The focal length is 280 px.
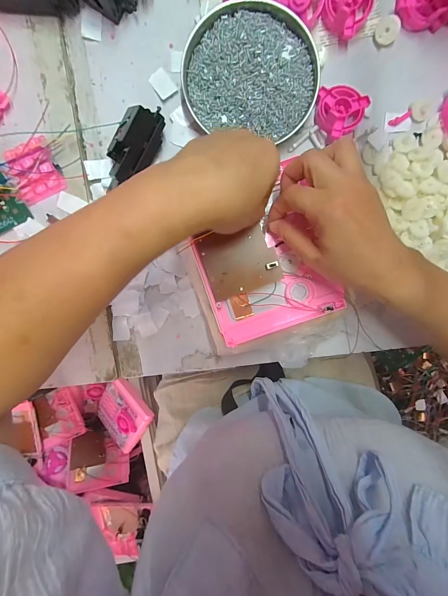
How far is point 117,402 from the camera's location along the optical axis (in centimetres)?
62.5

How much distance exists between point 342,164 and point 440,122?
17.2 centimetres

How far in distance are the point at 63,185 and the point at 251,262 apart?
22.0 centimetres

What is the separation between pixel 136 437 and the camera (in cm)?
63.3

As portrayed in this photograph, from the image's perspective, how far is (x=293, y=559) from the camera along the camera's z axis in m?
0.179

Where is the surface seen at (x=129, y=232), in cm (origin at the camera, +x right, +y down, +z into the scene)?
(-5.5, -3.8, 16.4)

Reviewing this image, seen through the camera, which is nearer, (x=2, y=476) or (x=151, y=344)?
(x=2, y=476)

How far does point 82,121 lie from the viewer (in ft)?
1.017

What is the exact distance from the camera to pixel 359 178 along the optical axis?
229mm

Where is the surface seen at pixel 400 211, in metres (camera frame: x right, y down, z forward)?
(0.196, -0.096, 0.315)

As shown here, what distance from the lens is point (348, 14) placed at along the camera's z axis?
0.912ft

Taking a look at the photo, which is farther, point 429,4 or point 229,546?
point 429,4

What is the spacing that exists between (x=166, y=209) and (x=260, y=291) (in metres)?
0.164

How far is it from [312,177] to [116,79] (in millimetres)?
244

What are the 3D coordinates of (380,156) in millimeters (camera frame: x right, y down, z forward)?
(175, -159, 317)

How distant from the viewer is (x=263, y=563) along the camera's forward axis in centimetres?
17.5

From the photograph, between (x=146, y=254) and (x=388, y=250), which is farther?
(x=388, y=250)

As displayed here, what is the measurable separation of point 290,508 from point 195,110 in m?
0.374

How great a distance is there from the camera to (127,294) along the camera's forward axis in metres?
0.329

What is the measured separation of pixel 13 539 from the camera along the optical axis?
136 millimetres

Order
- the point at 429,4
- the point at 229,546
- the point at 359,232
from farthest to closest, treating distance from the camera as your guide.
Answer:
the point at 429,4
the point at 359,232
the point at 229,546

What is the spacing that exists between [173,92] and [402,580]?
44.1 centimetres

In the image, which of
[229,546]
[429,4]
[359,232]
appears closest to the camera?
[229,546]
